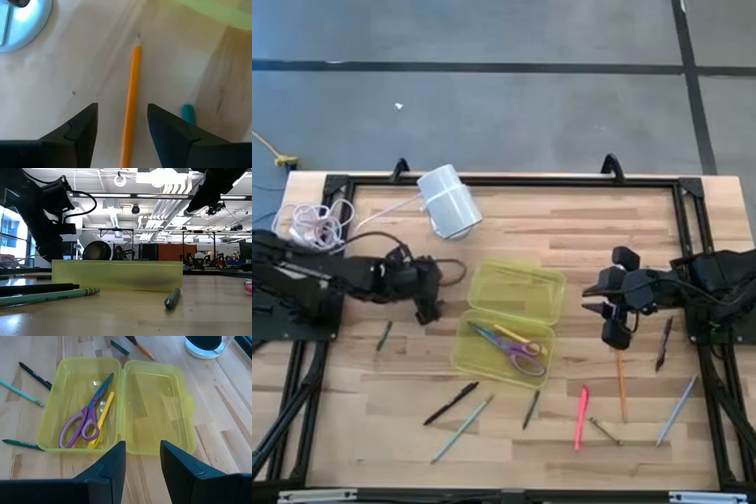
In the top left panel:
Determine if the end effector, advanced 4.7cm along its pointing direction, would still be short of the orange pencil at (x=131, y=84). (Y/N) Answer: N
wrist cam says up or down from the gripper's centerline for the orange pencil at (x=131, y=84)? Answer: up
